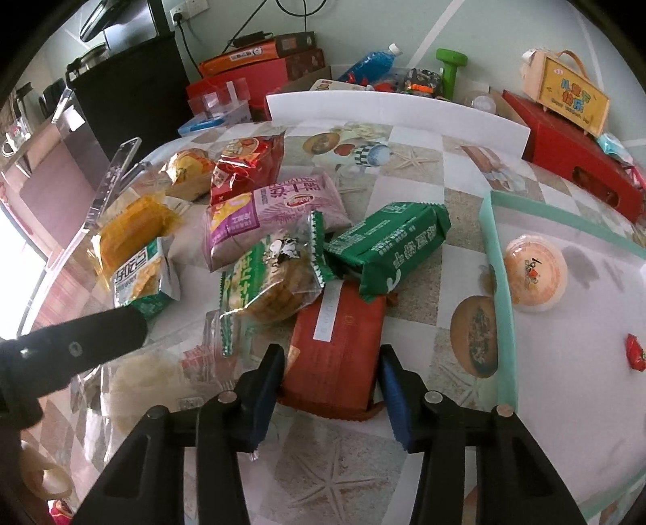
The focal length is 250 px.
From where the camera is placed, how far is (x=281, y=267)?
11.4 centimetres

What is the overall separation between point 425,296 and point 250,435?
121 mm

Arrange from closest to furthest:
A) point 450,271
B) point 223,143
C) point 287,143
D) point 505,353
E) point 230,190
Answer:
point 505,353
point 450,271
point 230,190
point 287,143
point 223,143

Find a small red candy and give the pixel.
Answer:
(635, 351)

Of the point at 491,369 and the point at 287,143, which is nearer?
the point at 491,369

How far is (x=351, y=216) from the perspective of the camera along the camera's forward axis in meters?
0.184

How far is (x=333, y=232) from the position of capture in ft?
0.485

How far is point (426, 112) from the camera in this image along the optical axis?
25.8cm

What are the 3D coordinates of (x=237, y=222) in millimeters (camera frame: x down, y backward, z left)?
(-39, -144, 56)

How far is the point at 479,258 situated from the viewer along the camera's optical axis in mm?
153

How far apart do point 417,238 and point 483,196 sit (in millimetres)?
122

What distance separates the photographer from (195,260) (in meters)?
0.177

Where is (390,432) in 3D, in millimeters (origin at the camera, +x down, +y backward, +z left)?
(73, -105, -31)

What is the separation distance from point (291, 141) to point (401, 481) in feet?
1.054

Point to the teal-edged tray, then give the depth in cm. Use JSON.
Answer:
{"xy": [498, 282], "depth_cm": 12.0}

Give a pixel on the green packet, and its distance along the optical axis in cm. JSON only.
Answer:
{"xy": [389, 246], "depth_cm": 11.6}

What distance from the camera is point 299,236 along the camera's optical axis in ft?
0.420

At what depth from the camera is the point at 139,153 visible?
39.5cm

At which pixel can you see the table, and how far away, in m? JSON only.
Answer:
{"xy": [414, 343], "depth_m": 0.128}

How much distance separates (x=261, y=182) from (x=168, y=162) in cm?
14.3

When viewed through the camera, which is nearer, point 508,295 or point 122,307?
point 122,307

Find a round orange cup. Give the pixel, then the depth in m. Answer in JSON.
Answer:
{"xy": [535, 275], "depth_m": 0.109}

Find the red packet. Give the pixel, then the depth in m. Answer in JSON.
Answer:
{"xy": [337, 355], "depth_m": 0.106}
